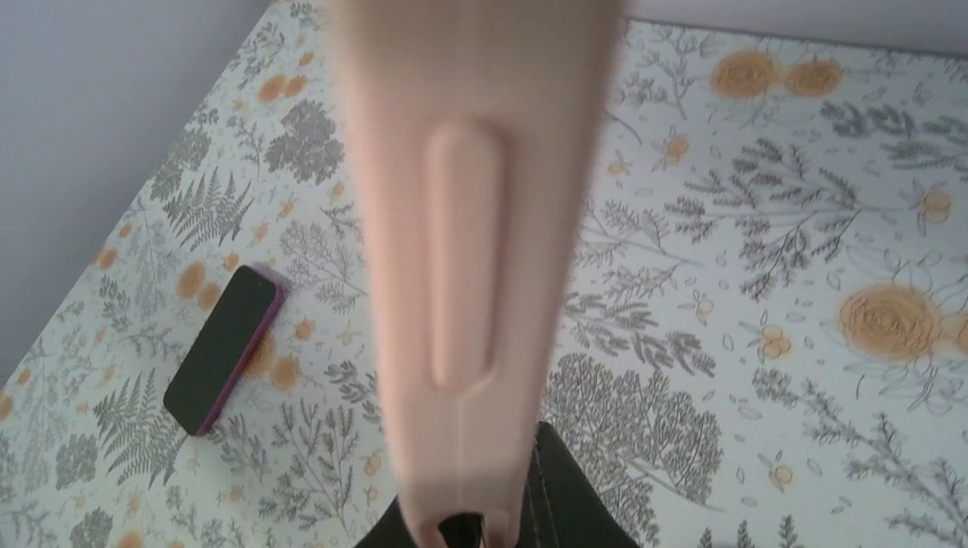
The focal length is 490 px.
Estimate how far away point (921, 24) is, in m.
0.28
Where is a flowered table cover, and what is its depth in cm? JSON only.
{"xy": [757, 411], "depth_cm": 25.6}
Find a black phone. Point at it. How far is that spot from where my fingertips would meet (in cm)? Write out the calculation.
Where the fingertips would meet: at (496, 453), depth ~ 9.5 cm
Black phone: at (250, 301), depth ~ 44.0 cm
Forward = object depth - fingertip depth = 44.0 - 9.5 = 34.5 cm
Right of the fingertips ~ -21.4 cm
Down from the fingertips ~ -1.3 cm
Straight-line distance = sqrt(forward**2 + right**2 + down**2) = sqrt(34.5**2 + (-21.4)**2 + (-1.3)**2) = 40.6 cm
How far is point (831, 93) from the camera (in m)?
0.30
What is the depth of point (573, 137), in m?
0.05
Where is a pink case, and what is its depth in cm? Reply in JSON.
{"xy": [472, 105], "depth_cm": 4.7}
